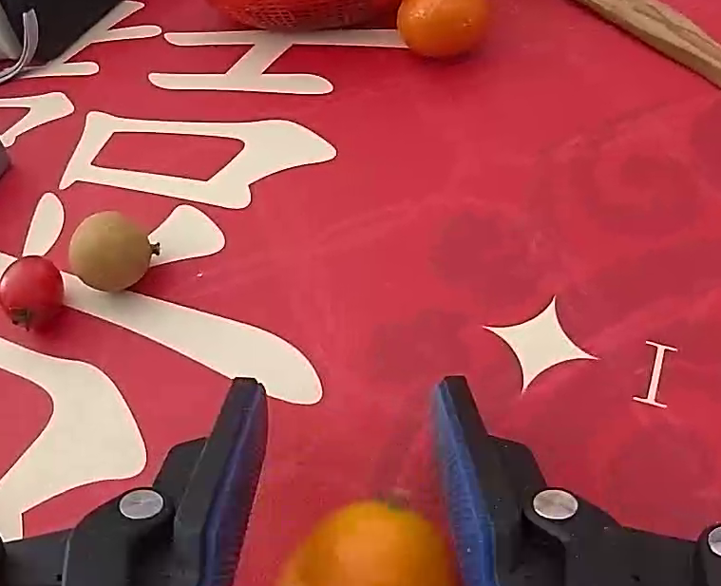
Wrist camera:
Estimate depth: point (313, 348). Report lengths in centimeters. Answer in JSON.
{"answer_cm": 15.9}
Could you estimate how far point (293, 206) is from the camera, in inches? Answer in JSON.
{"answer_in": 7.6}
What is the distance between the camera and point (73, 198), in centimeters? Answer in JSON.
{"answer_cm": 21.6}
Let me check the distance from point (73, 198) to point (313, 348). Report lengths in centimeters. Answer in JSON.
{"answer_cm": 13.0}
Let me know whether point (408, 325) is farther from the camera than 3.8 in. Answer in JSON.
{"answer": true}
